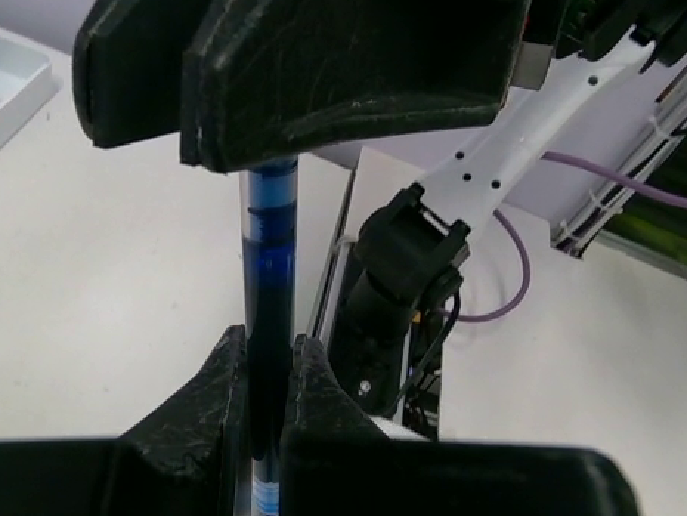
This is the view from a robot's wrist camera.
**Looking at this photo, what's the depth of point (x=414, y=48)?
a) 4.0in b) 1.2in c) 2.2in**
a

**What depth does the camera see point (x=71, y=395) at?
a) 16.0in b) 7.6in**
a

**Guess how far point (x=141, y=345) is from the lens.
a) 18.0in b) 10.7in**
a

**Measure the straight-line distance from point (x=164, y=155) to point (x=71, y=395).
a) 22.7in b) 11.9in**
b

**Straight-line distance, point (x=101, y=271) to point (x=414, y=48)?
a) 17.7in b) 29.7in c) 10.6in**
a

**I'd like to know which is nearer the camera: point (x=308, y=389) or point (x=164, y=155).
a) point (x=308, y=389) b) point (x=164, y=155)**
a

